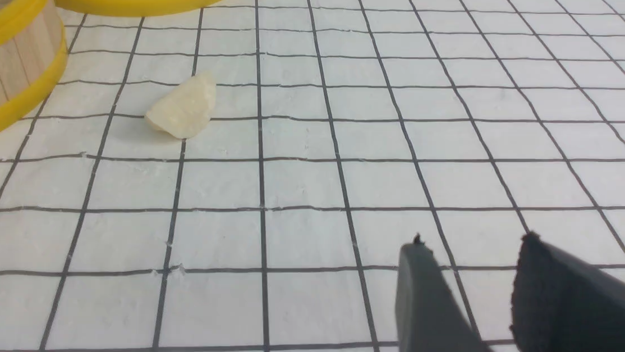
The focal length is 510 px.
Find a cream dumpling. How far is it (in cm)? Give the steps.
Location: (183, 107)
Edges: (173, 89), (202, 129)
Size in the image = sqrt((202 - 173)^2 + (129 - 89)^2) = 49 px
Real size: about 3.1 cm
Depth = focal length * real size / size in the image = 510 * 3.1 / 49 = 32.3 cm
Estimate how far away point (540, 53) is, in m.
0.406
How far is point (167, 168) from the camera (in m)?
0.302
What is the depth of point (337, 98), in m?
0.358
